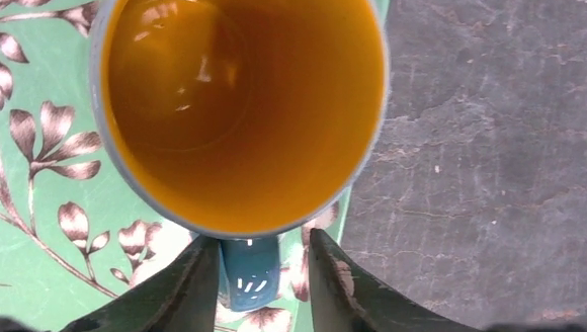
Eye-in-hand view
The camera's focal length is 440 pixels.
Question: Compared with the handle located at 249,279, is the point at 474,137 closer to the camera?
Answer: No

